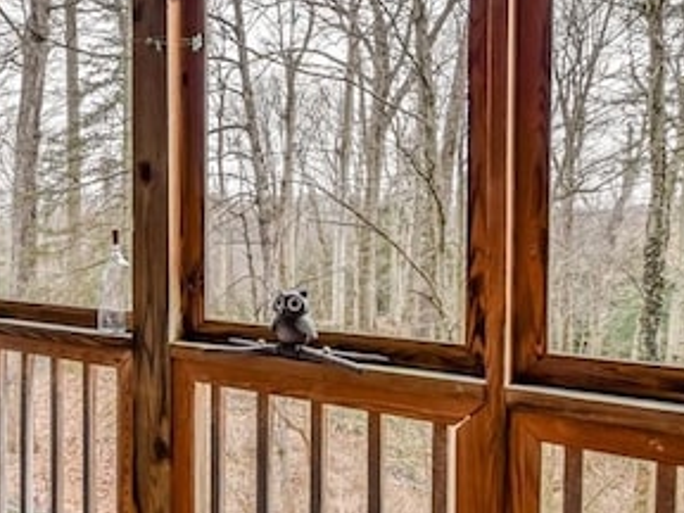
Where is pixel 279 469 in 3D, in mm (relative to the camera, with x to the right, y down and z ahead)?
(-196, 624, 2114)

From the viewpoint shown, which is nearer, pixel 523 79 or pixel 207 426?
pixel 523 79

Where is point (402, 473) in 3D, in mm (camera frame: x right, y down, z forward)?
(140, 557, 1913)

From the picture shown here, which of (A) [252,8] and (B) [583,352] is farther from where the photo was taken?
(A) [252,8]

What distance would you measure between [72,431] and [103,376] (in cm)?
27

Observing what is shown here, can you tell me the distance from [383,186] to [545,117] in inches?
15.6

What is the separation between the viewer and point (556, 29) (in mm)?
1619

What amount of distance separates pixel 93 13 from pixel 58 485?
1.62m

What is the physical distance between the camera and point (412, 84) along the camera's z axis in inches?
69.8

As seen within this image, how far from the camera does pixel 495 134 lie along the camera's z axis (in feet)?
5.20

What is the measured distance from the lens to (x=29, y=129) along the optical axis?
2354 mm

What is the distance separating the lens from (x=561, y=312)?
164cm

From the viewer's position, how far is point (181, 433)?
6.57 feet

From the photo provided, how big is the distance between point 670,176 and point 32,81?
6.37 feet

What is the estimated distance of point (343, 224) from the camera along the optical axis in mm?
1861

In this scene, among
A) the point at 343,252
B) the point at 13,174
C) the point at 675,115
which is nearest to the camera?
the point at 675,115

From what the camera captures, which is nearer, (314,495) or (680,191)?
(680,191)

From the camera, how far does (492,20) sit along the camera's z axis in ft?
5.18

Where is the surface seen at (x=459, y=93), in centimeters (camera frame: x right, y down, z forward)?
(26, -37, 172)

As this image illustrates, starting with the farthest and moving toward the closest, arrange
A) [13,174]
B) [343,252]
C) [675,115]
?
[13,174] → [343,252] → [675,115]

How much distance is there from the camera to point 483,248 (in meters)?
1.61

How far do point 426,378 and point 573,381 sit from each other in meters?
0.29

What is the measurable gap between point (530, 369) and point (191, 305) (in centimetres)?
92
